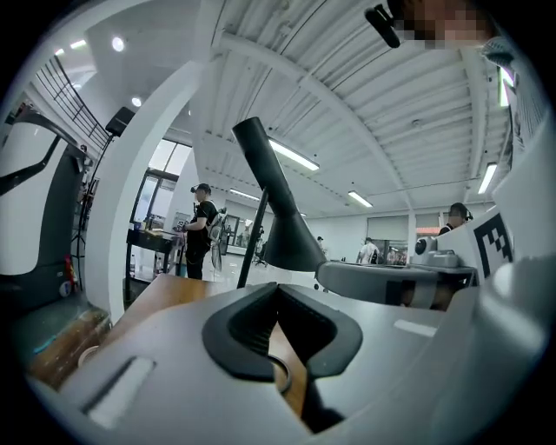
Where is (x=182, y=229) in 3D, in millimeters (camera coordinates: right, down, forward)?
(-1200, 110, 1442)

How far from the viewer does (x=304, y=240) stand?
218 mm

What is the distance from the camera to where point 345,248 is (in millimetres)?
4608

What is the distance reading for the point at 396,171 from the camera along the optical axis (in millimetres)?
2185

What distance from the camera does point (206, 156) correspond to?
307.3 centimetres

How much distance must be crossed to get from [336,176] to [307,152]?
1085 mm

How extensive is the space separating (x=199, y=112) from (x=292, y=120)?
1.469 m

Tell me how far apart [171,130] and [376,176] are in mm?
7806

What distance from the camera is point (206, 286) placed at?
678 mm

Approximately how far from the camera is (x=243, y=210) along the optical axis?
5.615 metres

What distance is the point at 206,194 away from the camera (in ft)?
5.676

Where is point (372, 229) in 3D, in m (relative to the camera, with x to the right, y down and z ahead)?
(3.436, 0.286, 4.185)

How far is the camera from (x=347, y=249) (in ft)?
14.955

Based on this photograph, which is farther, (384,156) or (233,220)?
(233,220)

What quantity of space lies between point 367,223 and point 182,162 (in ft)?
27.442

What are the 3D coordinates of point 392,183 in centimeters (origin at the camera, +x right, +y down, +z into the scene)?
(287.2, -94.3, 262.0)

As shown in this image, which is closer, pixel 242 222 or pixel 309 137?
pixel 309 137

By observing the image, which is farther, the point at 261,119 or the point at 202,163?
the point at 202,163

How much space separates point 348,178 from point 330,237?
2.735 metres

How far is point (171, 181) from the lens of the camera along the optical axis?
16.037ft

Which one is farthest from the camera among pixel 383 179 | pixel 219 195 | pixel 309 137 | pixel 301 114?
pixel 219 195

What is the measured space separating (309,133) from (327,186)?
202.5cm

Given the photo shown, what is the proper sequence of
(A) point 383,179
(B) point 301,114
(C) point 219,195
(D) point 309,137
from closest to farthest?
(B) point 301,114 < (D) point 309,137 < (A) point 383,179 < (C) point 219,195
